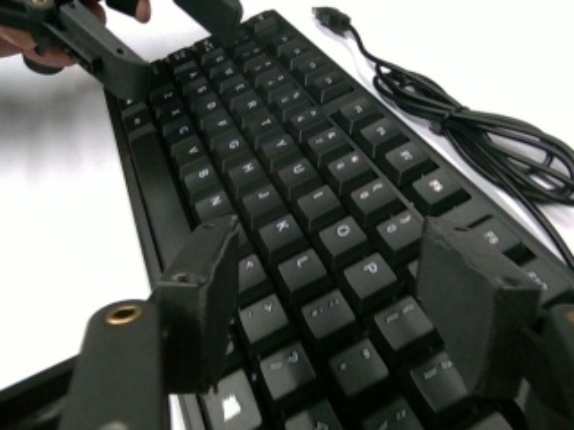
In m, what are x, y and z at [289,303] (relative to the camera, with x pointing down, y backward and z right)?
(0.031, -0.134, 0.001)

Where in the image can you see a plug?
[332,17]

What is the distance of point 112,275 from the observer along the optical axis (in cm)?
17.8

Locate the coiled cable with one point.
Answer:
[492, 142]

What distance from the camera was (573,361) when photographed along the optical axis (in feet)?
0.179

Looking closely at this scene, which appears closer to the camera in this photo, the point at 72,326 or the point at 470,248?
the point at 470,248

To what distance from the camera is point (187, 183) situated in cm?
17.9

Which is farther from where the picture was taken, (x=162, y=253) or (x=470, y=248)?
(x=162, y=253)

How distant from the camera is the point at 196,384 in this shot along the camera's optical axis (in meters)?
0.070

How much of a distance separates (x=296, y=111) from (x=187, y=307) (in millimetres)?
144

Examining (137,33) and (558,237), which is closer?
(558,237)

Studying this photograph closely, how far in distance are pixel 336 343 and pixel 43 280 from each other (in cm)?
14.5

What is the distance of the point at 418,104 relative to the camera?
194mm

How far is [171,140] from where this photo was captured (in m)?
0.201

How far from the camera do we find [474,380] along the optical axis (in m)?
0.073

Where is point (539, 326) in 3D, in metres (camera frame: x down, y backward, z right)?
(0.019, -0.067, 0.044)

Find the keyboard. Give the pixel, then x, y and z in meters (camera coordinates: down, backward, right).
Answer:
(305, 180), at (-0.015, -0.163, 0.008)

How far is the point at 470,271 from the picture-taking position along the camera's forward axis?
7.3cm

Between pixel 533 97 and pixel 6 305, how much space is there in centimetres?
27.5

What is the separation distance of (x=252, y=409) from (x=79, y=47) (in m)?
0.171
